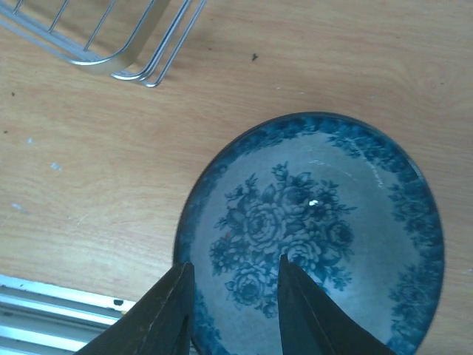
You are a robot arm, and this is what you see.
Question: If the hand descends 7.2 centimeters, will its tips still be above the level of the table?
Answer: yes

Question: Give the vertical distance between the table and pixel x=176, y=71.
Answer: around 0.0 centimeters

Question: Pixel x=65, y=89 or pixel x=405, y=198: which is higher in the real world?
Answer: pixel x=405, y=198

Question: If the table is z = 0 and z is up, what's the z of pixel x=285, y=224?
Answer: around 7.5 centimeters

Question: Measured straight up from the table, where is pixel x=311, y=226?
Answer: around 7.4 centimeters

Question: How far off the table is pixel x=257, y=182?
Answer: around 8.6 centimeters

